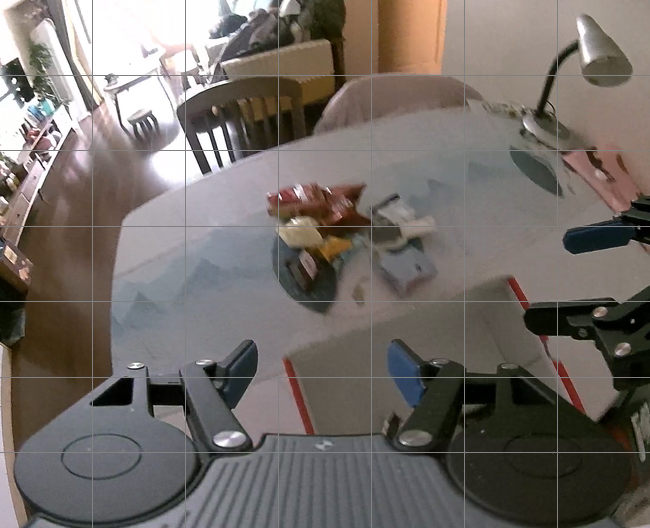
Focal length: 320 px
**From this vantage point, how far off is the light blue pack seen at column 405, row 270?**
approximately 461 millimeters

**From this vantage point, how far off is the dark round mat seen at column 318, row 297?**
approximately 464 millimeters

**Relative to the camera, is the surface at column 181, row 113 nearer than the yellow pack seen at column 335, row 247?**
nope

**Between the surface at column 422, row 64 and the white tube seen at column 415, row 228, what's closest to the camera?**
the white tube seen at column 415, row 228

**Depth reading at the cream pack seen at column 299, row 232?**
approximately 477 millimeters

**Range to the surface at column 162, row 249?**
approximately 545 millimeters

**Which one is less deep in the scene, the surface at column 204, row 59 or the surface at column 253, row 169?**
the surface at column 253, row 169

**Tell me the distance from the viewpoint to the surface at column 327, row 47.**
approximately 1719 millimeters

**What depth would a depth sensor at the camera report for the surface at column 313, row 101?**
approximately 2014 millimeters

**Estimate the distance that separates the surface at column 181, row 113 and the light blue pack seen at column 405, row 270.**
approximately 953 millimeters

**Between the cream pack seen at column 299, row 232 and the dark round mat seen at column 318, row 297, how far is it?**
approximately 102 millimeters

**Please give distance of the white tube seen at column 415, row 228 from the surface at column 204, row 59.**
approximately 3123 millimeters

